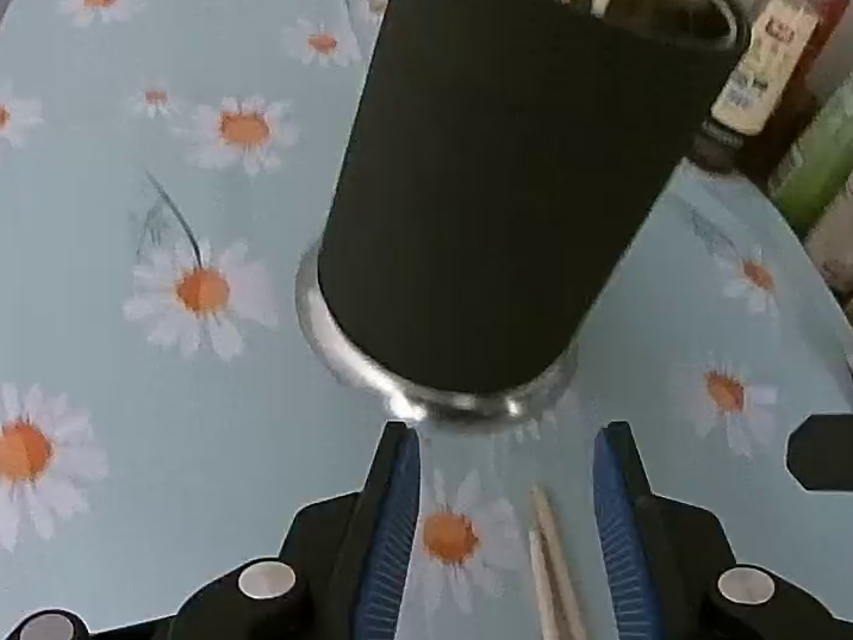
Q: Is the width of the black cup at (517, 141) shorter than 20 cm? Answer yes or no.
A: Yes.
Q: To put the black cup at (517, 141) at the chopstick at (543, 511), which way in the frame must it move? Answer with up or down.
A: Down.
